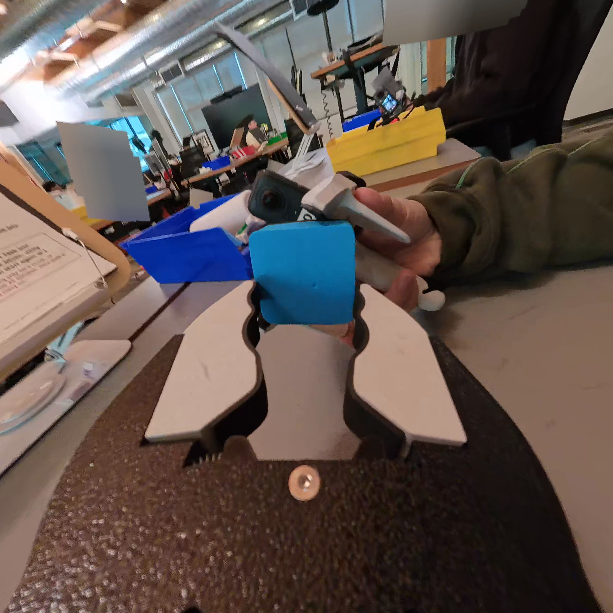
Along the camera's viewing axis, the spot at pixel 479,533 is 43 mm out.
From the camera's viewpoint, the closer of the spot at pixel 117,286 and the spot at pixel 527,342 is the spot at pixel 527,342.
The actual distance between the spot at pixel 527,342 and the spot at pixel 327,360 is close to 162 mm.
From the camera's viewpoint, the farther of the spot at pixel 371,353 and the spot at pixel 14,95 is the spot at pixel 14,95.
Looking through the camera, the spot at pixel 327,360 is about 248 mm away.
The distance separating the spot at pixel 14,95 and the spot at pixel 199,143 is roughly 4370 mm.
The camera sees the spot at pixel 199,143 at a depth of 3780 mm.
